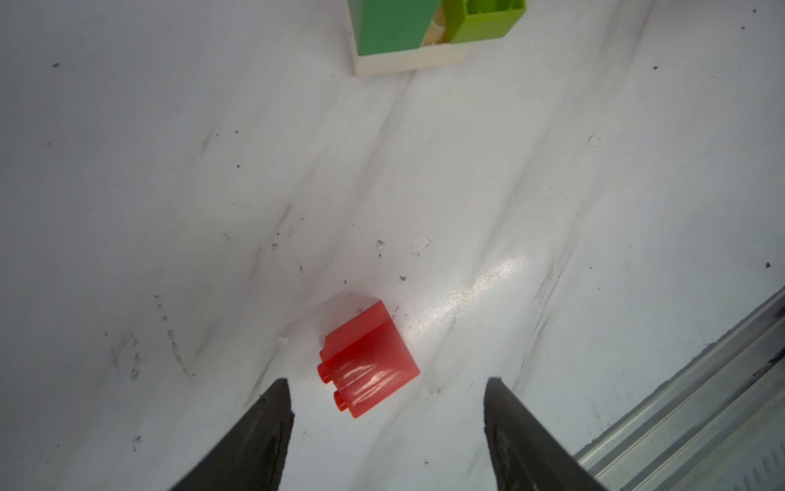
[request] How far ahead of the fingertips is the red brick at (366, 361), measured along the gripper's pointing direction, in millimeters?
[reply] 30 millimeters
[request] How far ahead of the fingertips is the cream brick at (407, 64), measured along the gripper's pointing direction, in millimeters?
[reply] 111 millimeters
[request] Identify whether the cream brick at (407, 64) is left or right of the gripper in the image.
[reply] right
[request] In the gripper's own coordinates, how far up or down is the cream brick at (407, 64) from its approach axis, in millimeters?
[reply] 100 millimeters up
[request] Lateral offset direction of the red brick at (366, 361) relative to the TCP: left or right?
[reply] left
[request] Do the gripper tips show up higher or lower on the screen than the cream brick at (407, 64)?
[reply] lower
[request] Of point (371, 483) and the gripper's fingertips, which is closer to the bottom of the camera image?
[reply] point (371, 483)
